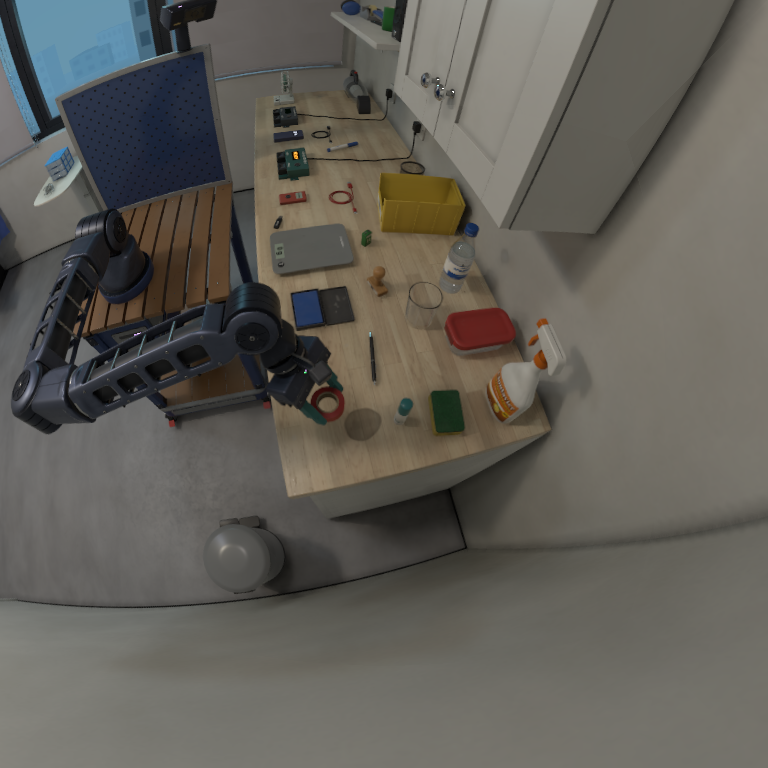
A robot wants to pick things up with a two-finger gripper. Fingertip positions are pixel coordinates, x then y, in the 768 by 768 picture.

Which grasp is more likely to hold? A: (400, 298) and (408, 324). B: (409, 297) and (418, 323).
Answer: B

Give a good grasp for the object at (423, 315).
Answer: [[403, 306], [437, 317]]

